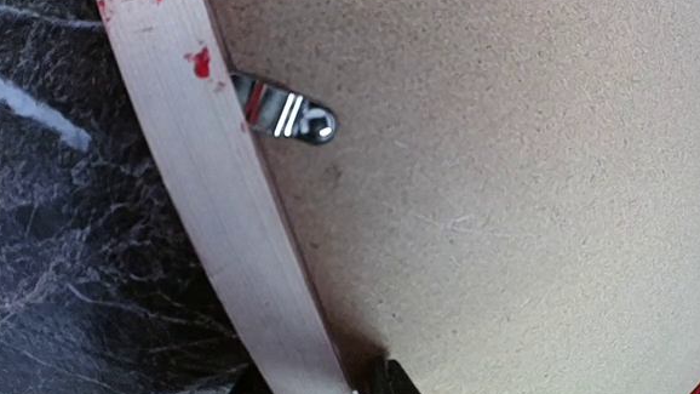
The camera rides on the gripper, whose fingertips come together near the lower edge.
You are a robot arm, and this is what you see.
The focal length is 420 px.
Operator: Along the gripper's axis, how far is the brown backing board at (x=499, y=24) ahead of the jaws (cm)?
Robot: 2.6 cm
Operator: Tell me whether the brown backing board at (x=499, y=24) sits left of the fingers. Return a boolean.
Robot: false
